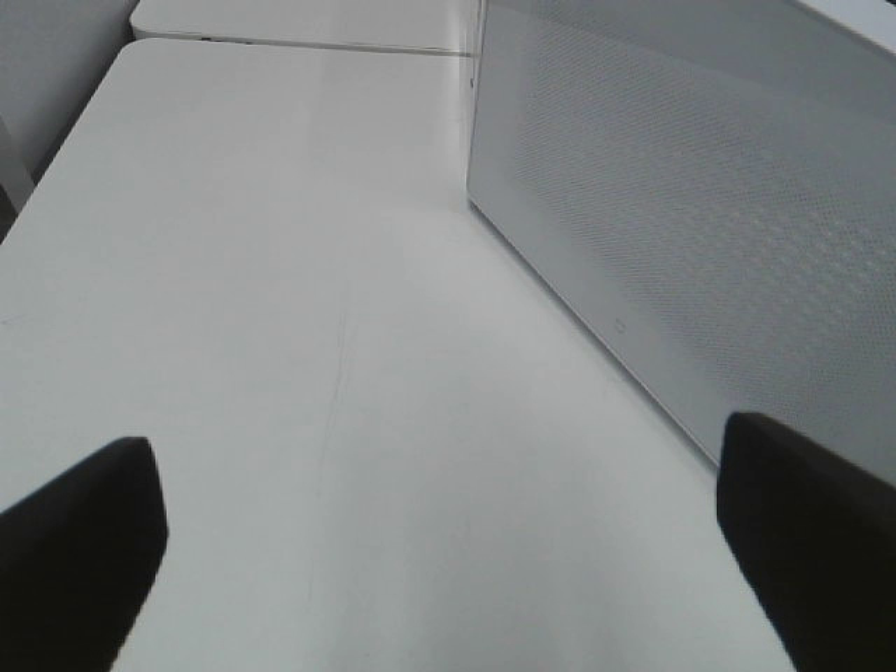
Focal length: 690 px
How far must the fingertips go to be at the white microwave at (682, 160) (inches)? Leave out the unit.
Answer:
10.4
